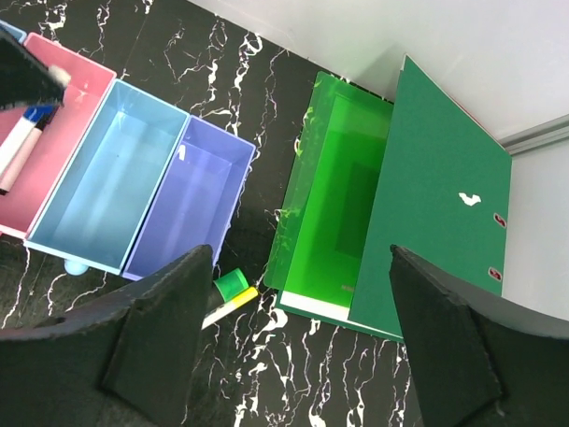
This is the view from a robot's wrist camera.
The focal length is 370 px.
Input: If this photo were printed and then turned round through a full circle, which side would the pink bin at x=21, y=206 be on, left or right?
[1] left
[2] right
Output: [1] left
Input: In standard image coordinates, is the x value of the purple bin at x=193, y=205 greater than half the image width?
[1] no
[2] yes
Output: [1] no
